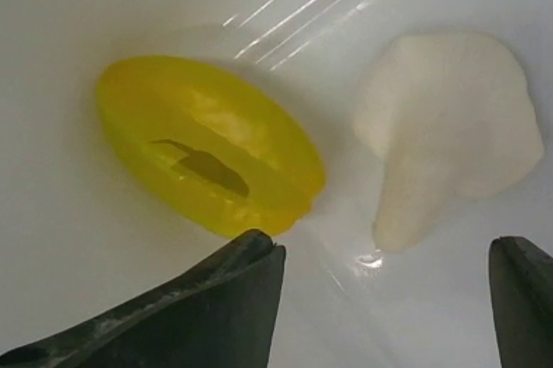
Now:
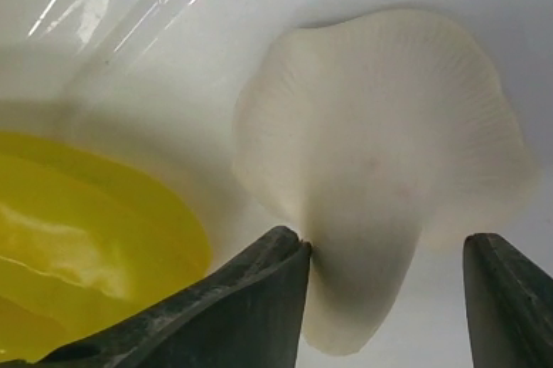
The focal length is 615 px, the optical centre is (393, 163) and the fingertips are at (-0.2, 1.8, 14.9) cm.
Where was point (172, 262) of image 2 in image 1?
[303, 165]
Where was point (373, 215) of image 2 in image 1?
[432, 167]
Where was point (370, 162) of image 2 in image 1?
[434, 132]
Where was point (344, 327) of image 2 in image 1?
[405, 226]
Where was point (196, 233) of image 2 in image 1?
[316, 161]
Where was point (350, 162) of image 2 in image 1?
[422, 130]
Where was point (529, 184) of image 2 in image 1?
[537, 156]
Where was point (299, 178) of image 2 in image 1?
[389, 135]
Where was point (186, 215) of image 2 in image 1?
[312, 148]
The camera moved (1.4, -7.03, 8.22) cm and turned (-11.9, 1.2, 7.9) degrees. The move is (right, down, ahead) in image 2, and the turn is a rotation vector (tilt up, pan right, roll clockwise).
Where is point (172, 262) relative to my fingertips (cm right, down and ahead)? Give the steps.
Match in image 1: (303, 165)
Lens distortion: small
With the camera's turn undone = (303, 165) rotated by (11.9, -1.2, -7.9) degrees = (280, 49)
Parallax in y = 49 - 262 = -213 px
Pixels from centre = 49 - 163 = -114 px
Depth = (focal length * move down - pixels from centre * move ahead) / parallax = (615 * (-7.03) - (-114) * 8.22) / (-213) = (-4323.45 - (-937.08)) / (-213) = -3386.37 / (-213) = 15.9 cm
Right of the camera = (x - centre x) * depth / focal length = (172 - 393) * 15.9 / 615 = -5.7 cm
Down from the camera = (y - centre y) * depth / focal length = (262 - 163) * 15.9 / 615 = 2.6 cm
Offset = (right, down, depth) - fingertips = (-5.7, 2.6, 15.9) - (-0.2, 1.8, 14.9) = (-5.5, 0.8, 1.0) cm
Is that point where the fingertips would close? no
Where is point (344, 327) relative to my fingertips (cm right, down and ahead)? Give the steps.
Match in image 1: (405, 226)
Lens distortion: small
With the camera's turn undone = (405, 226) rotated by (11.9, -1.2, -7.9) degrees = (392, 97)
Parallax in y = 97 - 327 = -230 px
Pixels from centre = 97 - 163 = -66 px
Depth = (focal length * move down - pixels from centre * move ahead) / parallax = (615 * (-7.03) - (-66) * 8.22) / (-230) = (-4323.45 - (-542.52)) / (-230) = -3780.93 / (-230) = 16.4 cm
Right of the camera = (x - centre x) * depth / focal length = (344 - 393) * 16.4 / 615 = -1.3 cm
Down from the camera = (y - centre y) * depth / focal length = (327 - 163) * 16.4 / 615 = 4.4 cm
Offset = (right, down, depth) - fingertips = (-1.3, 4.4, 16.4) - (-0.2, 1.8, 14.9) = (-1.1, 2.6, 1.5) cm
Is that point where the fingertips would close? no
